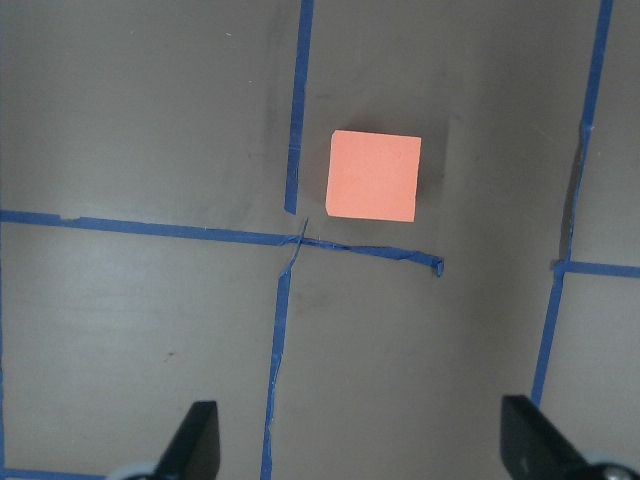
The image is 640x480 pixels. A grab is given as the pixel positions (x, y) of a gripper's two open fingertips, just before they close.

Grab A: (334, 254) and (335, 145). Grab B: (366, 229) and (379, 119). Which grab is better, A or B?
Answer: B

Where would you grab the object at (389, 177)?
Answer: [[313, 171], [422, 179]]

